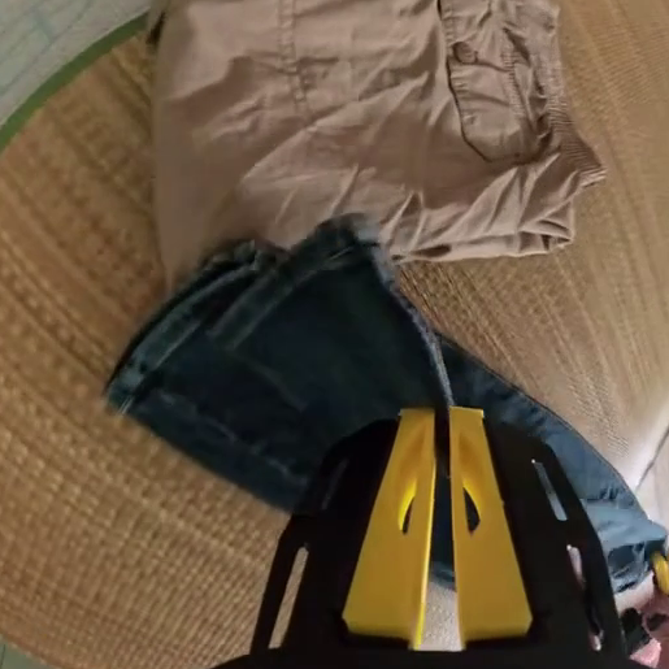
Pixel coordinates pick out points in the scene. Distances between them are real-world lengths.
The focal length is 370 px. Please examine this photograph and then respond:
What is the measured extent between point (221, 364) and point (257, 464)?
10.3cm

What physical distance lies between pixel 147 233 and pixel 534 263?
435 mm

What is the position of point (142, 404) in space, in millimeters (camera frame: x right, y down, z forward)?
(-167, 51, 298)

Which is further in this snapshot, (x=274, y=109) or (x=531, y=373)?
(x=531, y=373)

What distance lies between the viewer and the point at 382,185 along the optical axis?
27.4 centimetres

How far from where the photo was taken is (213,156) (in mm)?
239

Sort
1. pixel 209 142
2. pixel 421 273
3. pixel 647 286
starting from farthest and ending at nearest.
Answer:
pixel 647 286 → pixel 421 273 → pixel 209 142

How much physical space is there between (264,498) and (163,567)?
0.439ft

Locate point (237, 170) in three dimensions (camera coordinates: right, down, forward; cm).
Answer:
(-7.0, -11.0, 24.3)

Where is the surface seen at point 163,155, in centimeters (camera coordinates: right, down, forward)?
(-13.0, -13.1, 24.7)

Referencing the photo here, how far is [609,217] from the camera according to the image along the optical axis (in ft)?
1.582

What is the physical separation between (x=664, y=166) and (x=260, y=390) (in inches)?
34.70

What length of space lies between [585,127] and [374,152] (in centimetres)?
42.0

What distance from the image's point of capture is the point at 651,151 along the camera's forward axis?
517mm

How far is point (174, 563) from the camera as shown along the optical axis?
317 mm

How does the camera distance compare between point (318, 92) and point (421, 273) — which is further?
point (421, 273)

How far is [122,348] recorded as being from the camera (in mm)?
297

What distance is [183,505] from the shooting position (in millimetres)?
320

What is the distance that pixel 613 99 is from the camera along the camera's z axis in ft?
1.527

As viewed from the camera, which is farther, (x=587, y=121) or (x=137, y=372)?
(x=587, y=121)

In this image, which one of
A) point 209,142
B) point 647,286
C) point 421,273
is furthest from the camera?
point 647,286

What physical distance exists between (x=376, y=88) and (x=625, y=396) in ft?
2.241

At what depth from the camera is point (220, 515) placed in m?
0.331
